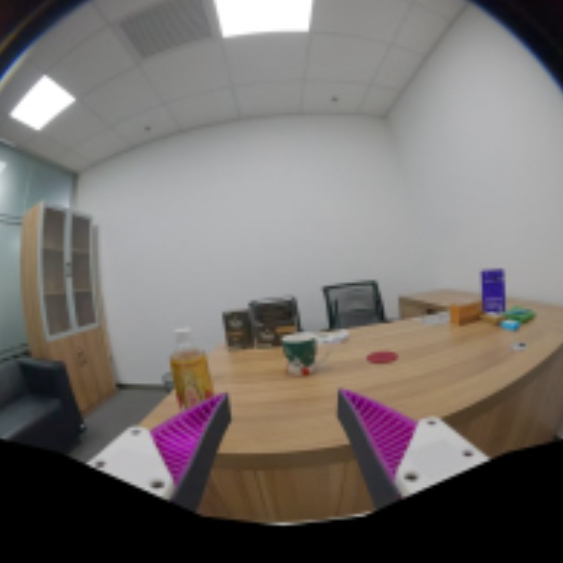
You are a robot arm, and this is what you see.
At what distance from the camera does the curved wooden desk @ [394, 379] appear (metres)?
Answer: 0.486 metres.
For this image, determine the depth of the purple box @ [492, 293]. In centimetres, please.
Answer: 75.4 centimetres.
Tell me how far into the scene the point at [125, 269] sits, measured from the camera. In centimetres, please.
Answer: 207.2 centimetres.
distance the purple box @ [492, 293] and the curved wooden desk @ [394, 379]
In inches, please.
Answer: 27.3 inches.
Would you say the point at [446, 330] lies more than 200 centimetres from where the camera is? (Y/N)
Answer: N.
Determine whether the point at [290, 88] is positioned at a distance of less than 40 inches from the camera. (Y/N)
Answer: N.
